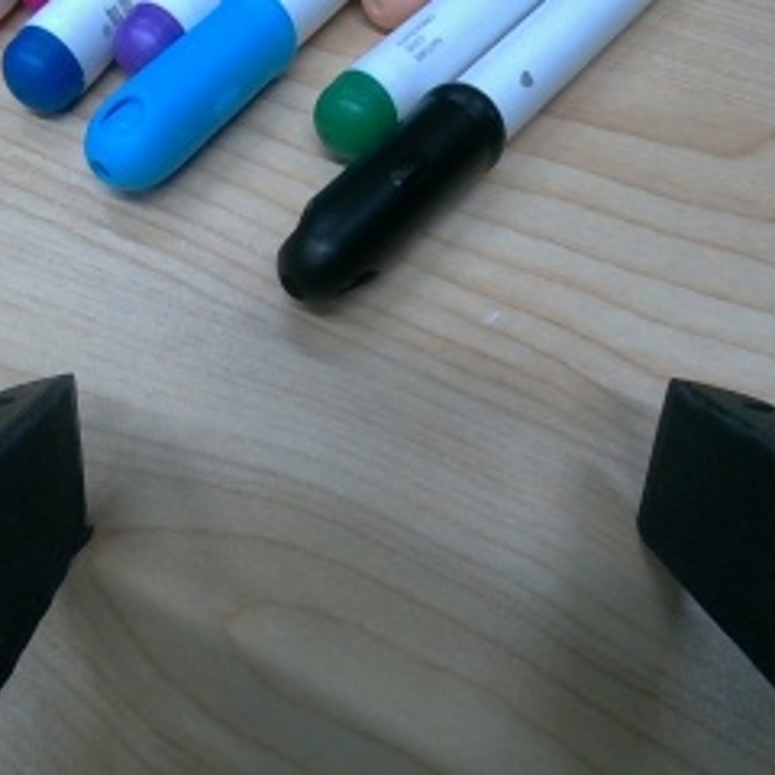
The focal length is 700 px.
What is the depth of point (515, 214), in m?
0.13
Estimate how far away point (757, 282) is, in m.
0.12
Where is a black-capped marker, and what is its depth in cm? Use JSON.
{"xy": [356, 221], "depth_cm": 10.8}
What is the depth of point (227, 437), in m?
0.11
